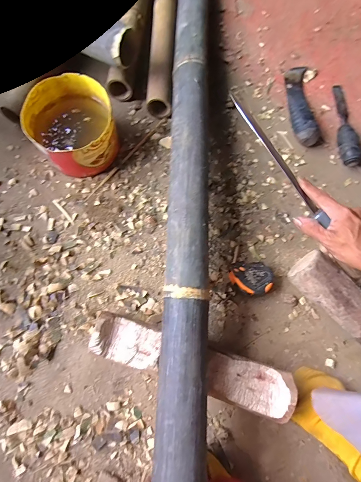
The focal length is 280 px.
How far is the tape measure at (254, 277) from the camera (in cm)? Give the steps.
Opposite edges: (228, 278), (273, 278)
Real size ≈ 8.0 cm
Apparent size = 273 - 228 = 45 px
Distance from the camera = focal length * real size / apparent size = 280 * 8.0 / 45 = 49.8 cm
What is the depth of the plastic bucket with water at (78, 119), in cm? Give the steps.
Opposite edges: (69, 72), (69, 176)
Real size ≈ 19.8 cm
Apparent size = 176 - 72 = 104 px
Distance from the camera = focal length * real size / apparent size = 280 * 19.8 / 104 = 53.3 cm
